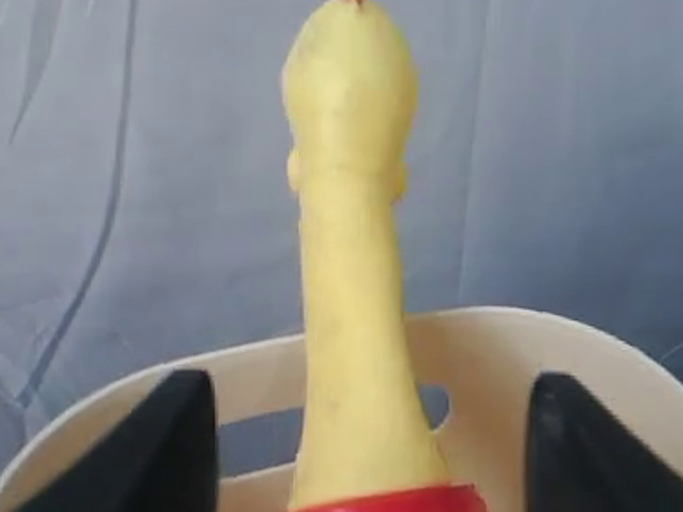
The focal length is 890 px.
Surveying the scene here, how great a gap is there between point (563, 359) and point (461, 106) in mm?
202

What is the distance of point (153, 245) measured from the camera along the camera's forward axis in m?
0.438

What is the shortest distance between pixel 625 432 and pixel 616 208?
1.378 feet

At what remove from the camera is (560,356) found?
0.248 meters

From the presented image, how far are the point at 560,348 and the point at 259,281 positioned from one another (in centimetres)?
24.7

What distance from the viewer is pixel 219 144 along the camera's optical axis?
0.404 metres

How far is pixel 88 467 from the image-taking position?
0.302 ft

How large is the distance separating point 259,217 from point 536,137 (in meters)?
0.145

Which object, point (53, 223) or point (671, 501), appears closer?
point (671, 501)

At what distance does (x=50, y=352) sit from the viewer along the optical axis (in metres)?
0.479

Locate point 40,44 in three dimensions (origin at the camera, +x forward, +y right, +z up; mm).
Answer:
(351, -117, 83)

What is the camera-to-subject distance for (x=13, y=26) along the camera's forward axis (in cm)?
34.3

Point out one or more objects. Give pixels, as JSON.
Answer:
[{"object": "upright chicken", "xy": [350, 327]}]

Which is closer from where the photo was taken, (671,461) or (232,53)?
(671,461)

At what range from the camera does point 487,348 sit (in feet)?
0.832

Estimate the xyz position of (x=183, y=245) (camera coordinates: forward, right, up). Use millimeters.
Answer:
(442, -78, 6)

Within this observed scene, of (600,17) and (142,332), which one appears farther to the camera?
(142,332)

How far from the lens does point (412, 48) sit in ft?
1.292
